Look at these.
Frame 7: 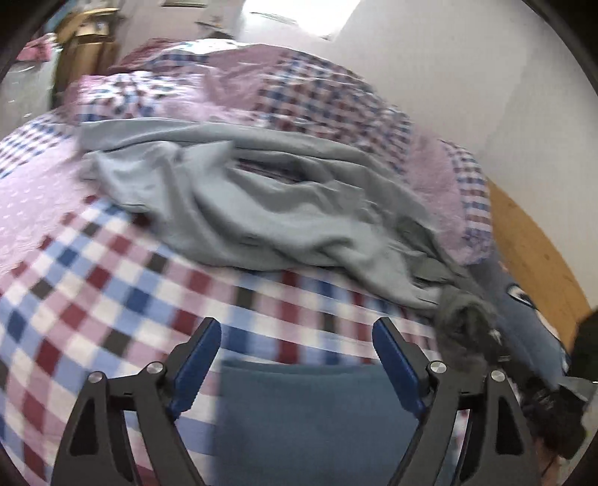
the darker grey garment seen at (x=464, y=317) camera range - 31cm.
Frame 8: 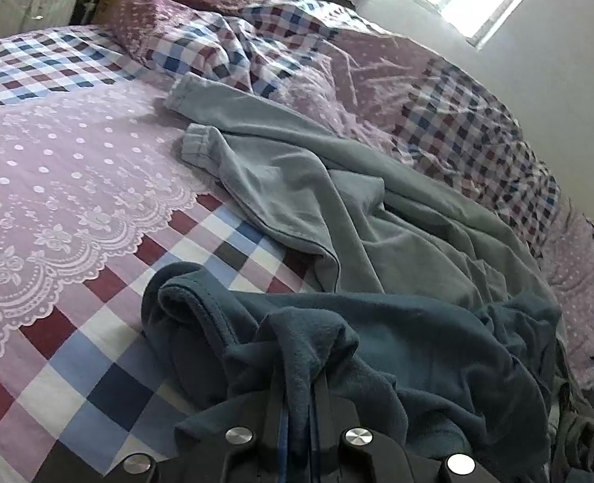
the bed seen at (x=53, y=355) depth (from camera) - 11cm.
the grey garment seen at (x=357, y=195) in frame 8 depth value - 38cm.
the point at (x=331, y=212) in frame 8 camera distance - 34cm.
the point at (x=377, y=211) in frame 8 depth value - 42cm.
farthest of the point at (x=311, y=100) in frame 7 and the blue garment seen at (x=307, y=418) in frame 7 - The point at (x=311, y=100) in frame 7.
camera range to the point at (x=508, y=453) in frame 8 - 19cm.
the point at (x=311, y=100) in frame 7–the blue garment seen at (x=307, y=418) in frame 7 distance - 71cm.
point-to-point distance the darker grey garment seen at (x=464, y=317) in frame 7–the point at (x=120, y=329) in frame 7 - 47cm.
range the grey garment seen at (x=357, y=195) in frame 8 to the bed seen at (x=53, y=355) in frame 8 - 34cm.
